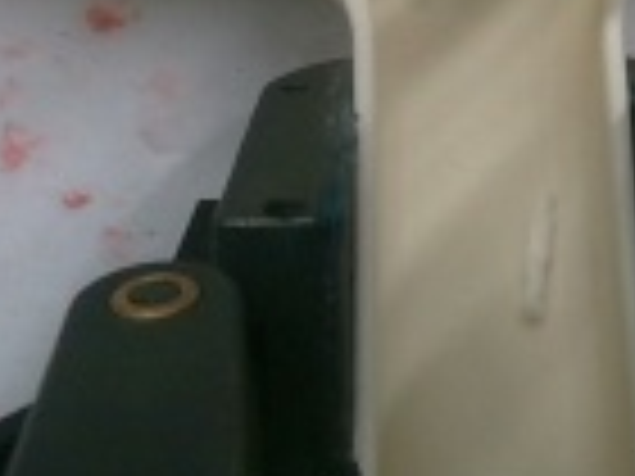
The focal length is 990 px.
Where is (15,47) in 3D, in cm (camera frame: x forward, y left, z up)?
(11.6, 3.4, 2.2)

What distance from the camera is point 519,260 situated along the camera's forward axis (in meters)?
0.089

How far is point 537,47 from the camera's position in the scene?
0.092 metres

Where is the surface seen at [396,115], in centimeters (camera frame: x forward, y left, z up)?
(9.3, -0.8, 1.2)

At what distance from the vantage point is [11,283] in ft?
0.374

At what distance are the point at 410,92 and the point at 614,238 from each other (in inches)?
0.99

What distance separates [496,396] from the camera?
8.6 cm

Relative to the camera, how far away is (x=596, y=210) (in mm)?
84

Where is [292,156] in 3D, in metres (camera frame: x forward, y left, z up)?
(0.073, 0.002, 0.006)

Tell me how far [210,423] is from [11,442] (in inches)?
0.61

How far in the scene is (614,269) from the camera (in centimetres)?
8.0

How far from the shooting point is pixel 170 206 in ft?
0.370

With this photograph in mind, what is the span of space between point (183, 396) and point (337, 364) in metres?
0.016

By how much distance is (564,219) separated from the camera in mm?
87

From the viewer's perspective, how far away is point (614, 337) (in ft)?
0.266
